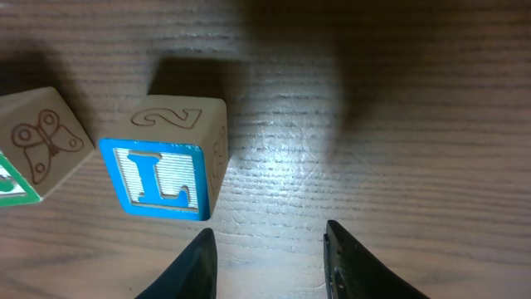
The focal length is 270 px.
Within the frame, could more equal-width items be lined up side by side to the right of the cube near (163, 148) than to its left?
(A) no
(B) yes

B

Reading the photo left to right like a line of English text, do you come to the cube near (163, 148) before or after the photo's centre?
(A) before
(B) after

A

